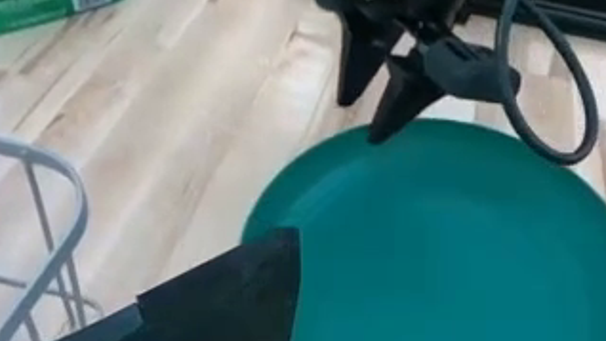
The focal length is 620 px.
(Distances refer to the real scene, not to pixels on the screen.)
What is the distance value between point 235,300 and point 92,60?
50.5cm

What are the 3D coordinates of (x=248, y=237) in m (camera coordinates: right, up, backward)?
(-0.032, -0.042, -0.408)

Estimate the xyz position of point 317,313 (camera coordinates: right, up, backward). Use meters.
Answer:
(0.010, -0.085, -0.377)

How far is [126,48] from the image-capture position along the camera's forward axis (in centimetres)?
56.1

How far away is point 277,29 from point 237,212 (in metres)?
0.212

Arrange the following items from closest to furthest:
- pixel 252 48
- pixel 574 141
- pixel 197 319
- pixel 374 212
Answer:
pixel 197 319 → pixel 374 212 → pixel 574 141 → pixel 252 48

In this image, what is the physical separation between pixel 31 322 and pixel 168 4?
324mm

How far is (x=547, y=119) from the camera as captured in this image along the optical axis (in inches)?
19.95

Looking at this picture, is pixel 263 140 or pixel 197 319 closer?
pixel 197 319

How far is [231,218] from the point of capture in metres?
0.441

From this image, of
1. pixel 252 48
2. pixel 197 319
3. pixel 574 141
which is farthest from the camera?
pixel 252 48

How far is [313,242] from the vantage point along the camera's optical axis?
16.27 inches

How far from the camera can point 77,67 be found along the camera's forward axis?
542 millimetres

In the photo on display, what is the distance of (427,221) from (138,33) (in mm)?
315

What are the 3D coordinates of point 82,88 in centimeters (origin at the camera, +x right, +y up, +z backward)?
(-16.8, 6.5, -52.6)

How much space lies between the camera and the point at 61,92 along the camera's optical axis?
0.523 meters

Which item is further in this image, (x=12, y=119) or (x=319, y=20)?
(x=319, y=20)

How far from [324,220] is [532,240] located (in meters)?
0.143

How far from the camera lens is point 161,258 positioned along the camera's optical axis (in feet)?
1.380

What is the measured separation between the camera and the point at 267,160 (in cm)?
47.5

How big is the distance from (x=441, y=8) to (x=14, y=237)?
0.302 metres

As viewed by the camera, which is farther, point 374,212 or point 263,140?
point 263,140

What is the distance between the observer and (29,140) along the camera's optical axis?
48.9 cm
